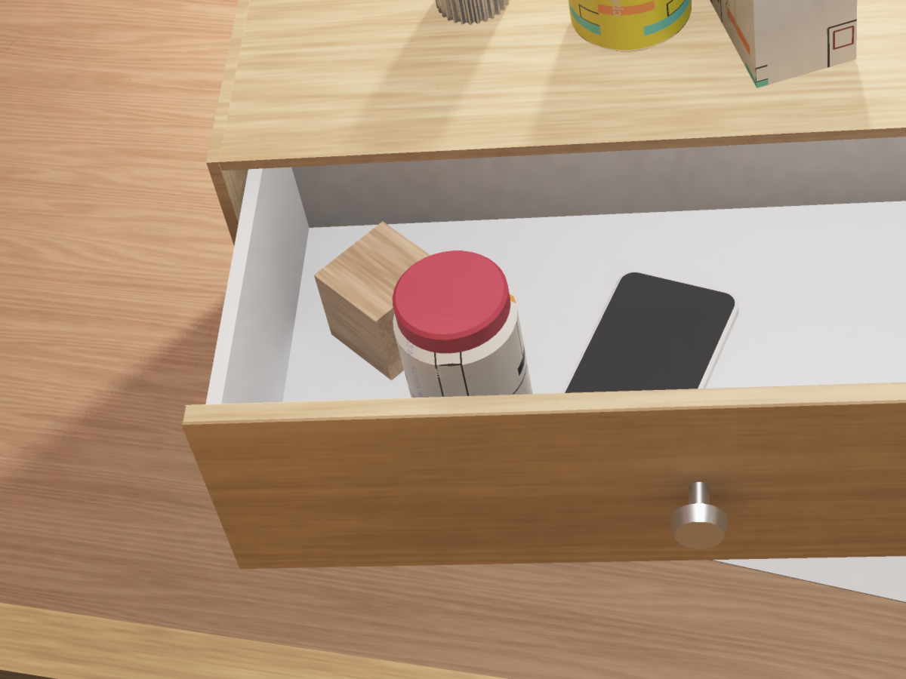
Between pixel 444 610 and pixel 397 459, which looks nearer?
pixel 397 459

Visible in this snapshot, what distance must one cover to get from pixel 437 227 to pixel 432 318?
0.206 meters

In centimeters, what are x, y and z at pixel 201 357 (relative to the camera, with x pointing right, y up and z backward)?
(-17.0, -1.3, -140.0)

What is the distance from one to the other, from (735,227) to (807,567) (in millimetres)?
207

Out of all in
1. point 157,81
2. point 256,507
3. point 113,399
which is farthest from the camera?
point 157,81

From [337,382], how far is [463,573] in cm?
16.3

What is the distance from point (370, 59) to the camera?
1.137 metres

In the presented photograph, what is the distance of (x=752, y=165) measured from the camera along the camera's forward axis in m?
1.185

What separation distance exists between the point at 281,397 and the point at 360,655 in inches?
6.85

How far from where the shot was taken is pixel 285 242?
1.191 meters

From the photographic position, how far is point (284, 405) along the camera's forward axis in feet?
3.285

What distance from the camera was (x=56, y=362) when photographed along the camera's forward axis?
4.645 feet

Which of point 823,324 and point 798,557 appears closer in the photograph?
point 798,557

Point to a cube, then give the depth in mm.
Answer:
(368,295), 1141 mm

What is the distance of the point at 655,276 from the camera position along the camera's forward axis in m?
1.179

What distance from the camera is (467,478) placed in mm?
1023

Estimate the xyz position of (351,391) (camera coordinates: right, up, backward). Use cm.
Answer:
(-5.7, -3.0, -116.7)

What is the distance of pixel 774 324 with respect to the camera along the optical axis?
115.5cm
